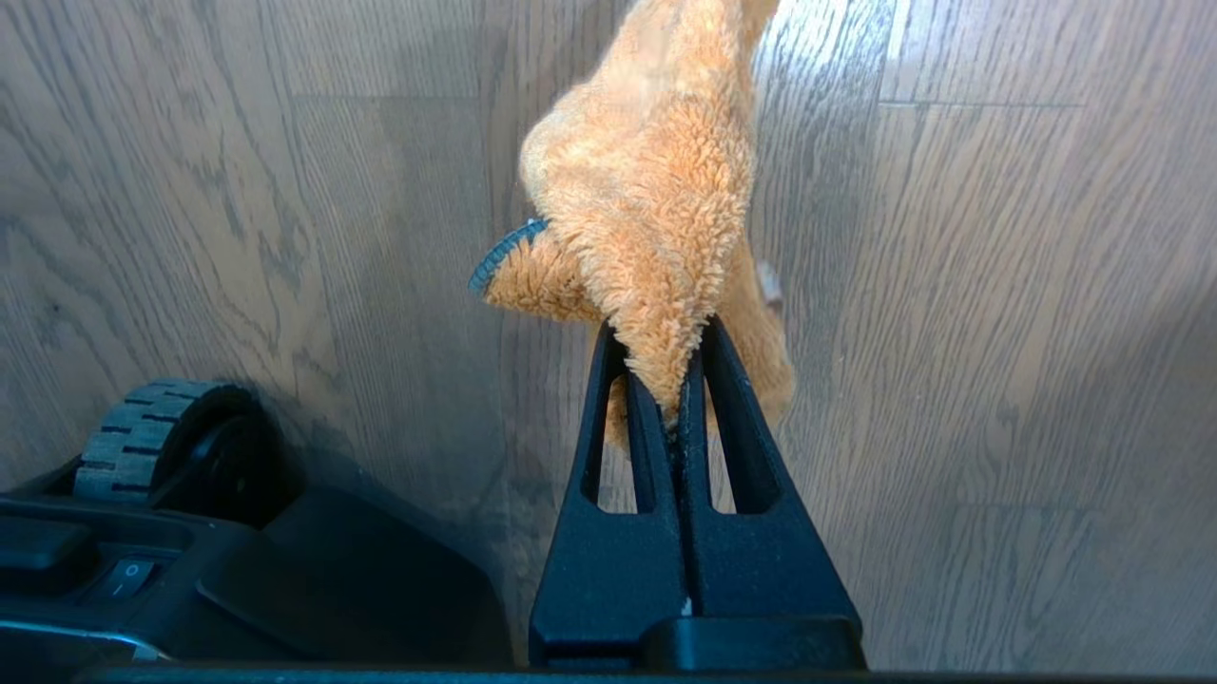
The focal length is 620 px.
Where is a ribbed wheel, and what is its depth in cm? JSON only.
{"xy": [141, 443], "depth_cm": 38.9}
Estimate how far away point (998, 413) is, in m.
0.457
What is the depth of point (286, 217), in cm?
42.7
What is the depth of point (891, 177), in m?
0.385
